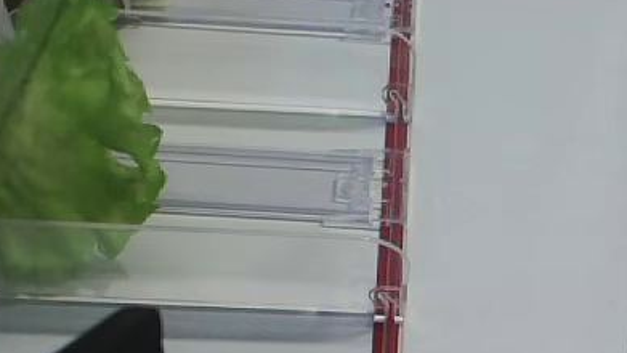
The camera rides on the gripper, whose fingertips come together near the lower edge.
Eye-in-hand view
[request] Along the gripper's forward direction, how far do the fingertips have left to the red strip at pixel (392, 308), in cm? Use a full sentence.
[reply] The approach-axis offset between the TCP and the red strip at pixel (392, 308) is 17.1 centimeters.
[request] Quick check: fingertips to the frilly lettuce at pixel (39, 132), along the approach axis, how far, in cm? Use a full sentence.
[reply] The gripper's remaining advance to be level with the frilly lettuce at pixel (39, 132) is 16.9 centimeters.
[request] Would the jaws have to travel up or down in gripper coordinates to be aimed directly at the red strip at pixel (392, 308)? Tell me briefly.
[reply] It's down in the gripper's frame.
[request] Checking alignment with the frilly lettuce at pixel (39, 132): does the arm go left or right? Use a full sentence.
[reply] The frilly lettuce at pixel (39, 132) is positioned to the gripper's left.
